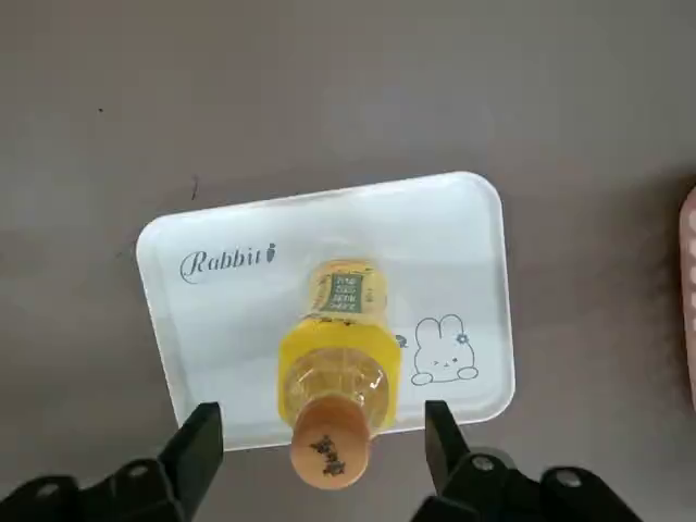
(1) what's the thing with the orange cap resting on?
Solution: It's on the white tray with the rabbit drawing.
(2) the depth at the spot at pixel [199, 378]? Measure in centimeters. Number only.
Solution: 38.0
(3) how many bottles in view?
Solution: There is one bottle.
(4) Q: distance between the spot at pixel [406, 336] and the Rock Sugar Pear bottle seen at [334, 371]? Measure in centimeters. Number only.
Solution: 19.9
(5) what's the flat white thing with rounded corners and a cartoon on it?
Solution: a tray
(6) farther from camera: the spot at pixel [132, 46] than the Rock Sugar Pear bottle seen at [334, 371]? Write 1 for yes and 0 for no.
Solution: 1
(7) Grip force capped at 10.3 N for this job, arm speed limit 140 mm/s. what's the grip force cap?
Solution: The grip force cap is 10.3 N.
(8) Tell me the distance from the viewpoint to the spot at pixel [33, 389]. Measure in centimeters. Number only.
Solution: 39.1
